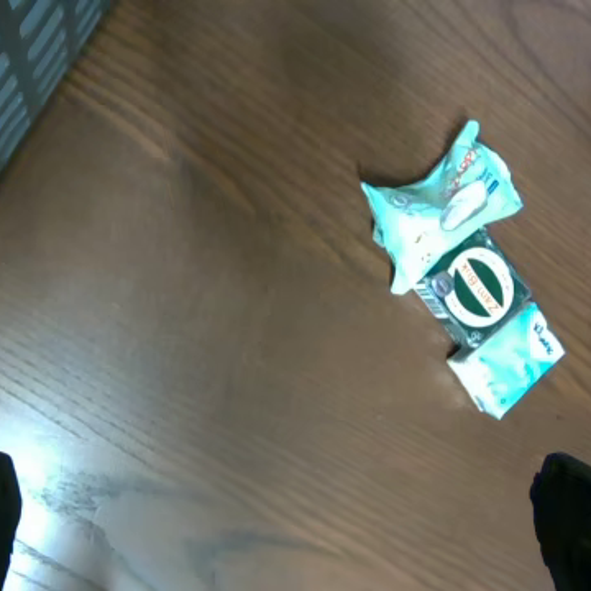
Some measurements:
> Work out how far the teal packet at (429,212) is from the camera's viewpoint. (in cm)
35.0 cm
> left/right distance from the fingertips to the teal packet at (429,212)
(in cm)
right 10.3 cm
